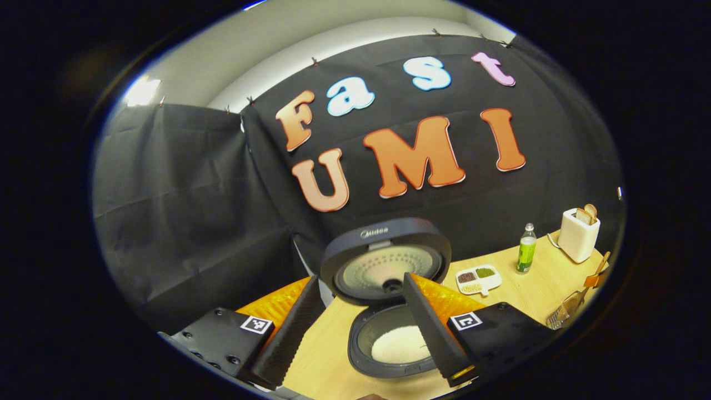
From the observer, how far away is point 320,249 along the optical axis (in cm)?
106.6

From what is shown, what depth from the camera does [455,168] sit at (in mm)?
577

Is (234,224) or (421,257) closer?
(421,257)

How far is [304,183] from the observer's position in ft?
2.926

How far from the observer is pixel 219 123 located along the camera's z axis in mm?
750

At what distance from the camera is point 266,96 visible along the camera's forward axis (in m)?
0.839

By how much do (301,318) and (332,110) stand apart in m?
0.850

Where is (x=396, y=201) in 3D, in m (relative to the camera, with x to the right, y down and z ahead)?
(0.167, -0.004, 0.703)

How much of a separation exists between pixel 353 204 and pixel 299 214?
0.400 metres

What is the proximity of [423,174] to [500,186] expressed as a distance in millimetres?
330

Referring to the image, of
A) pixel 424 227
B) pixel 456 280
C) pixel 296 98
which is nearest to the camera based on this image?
pixel 424 227

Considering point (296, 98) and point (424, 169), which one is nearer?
point (424, 169)

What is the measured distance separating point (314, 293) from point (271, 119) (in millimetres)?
1102

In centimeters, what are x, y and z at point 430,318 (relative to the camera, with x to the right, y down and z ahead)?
(4.3, 7.6, 7.4)

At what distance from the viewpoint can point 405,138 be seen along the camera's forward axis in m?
0.619

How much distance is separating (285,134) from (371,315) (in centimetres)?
99.4

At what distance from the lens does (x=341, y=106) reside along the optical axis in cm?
69.6

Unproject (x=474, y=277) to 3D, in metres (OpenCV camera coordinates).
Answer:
(0.429, 0.309, 0.482)

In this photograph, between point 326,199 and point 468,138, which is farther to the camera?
point 326,199

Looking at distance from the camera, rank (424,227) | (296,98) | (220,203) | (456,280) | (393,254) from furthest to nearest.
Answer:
(296,98) → (220,203) → (456,280) → (393,254) → (424,227)

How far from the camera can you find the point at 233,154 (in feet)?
2.729

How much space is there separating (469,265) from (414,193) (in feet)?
1.368

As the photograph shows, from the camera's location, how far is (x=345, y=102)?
2.237ft
